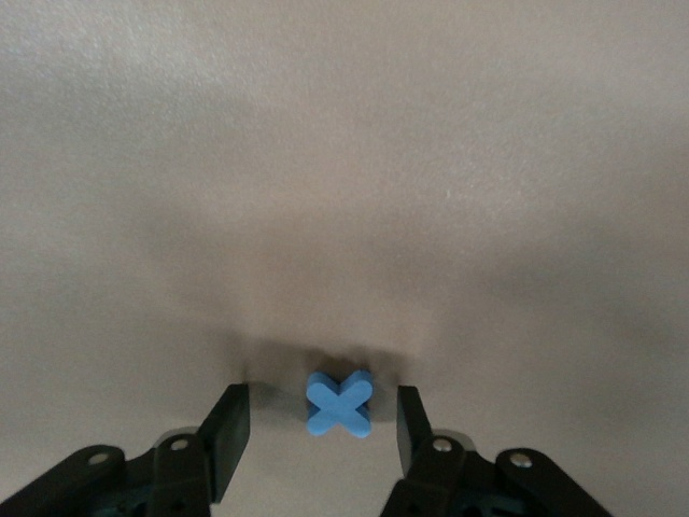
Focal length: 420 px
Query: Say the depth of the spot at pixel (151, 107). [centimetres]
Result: 13.0 centimetres
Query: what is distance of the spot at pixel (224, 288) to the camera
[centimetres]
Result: 14.5 centimetres
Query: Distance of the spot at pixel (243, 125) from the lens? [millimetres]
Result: 132 millimetres
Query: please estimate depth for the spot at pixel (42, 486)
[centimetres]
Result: 9.5 centimetres
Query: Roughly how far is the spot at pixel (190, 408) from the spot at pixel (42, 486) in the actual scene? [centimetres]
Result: 6.1 centimetres
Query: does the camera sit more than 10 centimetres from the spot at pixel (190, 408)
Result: Yes
